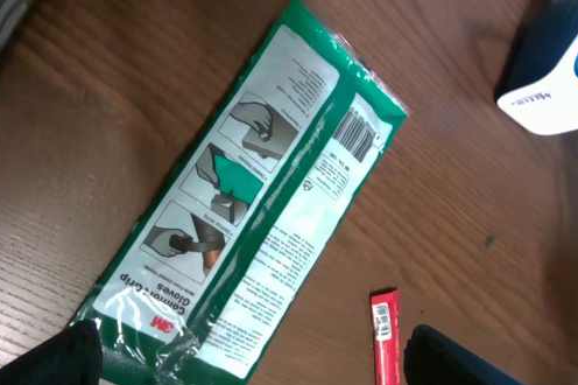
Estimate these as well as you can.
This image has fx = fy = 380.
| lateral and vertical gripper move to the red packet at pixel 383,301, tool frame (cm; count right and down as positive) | [12, 15] |
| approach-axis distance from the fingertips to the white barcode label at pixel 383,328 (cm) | 19 |
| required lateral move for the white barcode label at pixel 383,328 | right |
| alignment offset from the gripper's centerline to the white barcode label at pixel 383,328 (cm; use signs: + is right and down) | [12, 17] |
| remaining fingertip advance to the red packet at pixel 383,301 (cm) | 20 |
